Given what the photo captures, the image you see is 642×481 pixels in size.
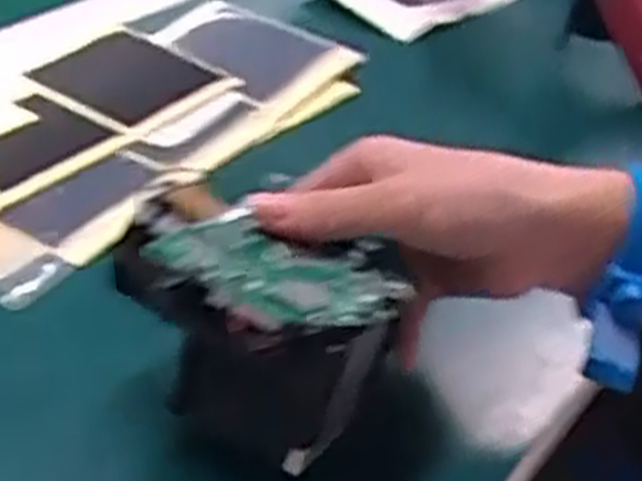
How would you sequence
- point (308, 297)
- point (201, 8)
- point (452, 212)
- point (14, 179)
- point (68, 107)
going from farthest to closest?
point (201, 8) > point (68, 107) > point (14, 179) > point (452, 212) > point (308, 297)

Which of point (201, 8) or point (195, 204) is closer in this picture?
point (195, 204)

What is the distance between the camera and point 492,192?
0.385 meters

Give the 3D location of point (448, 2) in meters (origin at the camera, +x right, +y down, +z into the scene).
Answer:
(0.088, -0.166, 0.779)

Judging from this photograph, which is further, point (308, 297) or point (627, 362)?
point (627, 362)

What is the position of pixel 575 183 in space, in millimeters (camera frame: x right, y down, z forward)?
(89, -20, 394)

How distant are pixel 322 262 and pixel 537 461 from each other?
0.121 m

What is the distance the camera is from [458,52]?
2.398 feet

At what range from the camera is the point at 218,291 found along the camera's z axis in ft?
1.117

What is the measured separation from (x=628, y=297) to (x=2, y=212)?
266mm

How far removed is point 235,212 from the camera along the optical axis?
0.383 meters

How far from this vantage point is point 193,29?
2.273ft

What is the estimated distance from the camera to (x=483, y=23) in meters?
0.769

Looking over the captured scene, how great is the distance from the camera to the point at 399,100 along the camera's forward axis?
2.183ft

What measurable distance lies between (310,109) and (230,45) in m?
0.125

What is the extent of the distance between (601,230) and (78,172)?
0.811 ft

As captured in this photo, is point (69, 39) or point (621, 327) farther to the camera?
point (69, 39)

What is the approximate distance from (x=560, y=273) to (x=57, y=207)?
224 millimetres

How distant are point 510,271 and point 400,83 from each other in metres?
0.295

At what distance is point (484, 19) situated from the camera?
30.52 inches

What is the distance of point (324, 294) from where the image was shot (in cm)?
35.3

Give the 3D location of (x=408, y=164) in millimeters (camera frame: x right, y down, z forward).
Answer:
(31, -27, 405)

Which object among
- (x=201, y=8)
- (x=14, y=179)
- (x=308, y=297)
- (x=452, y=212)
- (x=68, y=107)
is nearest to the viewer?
(x=308, y=297)
